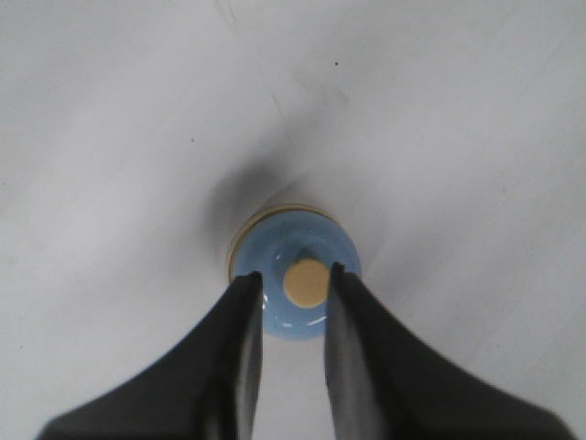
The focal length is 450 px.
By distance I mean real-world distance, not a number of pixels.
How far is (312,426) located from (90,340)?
11.3 cm

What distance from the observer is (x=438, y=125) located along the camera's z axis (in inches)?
8.89

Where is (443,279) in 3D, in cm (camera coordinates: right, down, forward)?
(7.6, 4.0, 22.9)

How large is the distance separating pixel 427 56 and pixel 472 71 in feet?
0.08

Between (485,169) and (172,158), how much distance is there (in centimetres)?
15.6

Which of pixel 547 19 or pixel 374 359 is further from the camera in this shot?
pixel 547 19

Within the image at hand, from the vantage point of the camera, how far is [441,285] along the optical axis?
0.23m

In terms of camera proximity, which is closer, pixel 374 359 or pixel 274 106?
pixel 374 359

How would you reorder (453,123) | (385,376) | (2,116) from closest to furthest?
(385,376) < (2,116) < (453,123)

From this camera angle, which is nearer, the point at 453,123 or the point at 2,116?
the point at 2,116

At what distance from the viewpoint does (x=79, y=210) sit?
8.02 inches

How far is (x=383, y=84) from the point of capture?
0.22m

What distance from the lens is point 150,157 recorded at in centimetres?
20.6

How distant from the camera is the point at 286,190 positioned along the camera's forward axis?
0.707ft

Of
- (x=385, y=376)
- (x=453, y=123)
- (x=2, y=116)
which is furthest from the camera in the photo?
(x=453, y=123)

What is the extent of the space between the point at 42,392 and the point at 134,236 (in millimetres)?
82

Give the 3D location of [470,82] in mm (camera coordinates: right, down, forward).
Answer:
(89, -59, 228)

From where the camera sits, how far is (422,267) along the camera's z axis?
0.23 meters

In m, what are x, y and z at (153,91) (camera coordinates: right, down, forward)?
(-0.064, -0.049, 0.205)

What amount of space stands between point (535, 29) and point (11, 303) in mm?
286

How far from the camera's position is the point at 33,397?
8.09 inches

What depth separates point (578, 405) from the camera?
24.2 cm

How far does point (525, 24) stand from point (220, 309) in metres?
0.22
